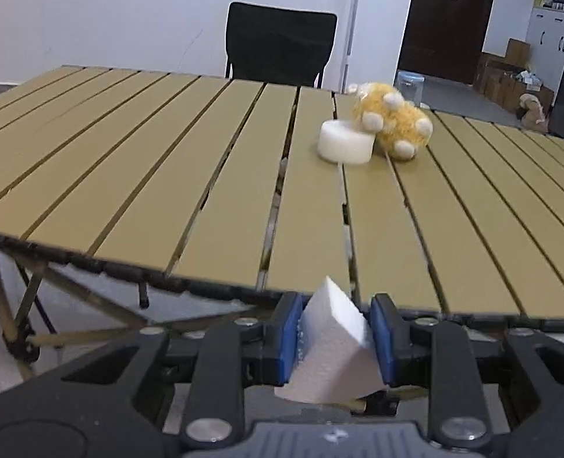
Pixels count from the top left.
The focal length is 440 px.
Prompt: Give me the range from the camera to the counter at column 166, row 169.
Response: Roughly 0.40 metres.

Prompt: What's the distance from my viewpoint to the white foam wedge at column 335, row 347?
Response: 0.12 metres.

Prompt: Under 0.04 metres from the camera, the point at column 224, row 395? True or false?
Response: False.

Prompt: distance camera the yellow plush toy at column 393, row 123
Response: It's 0.44 metres away.

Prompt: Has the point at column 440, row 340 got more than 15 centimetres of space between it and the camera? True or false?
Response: False.

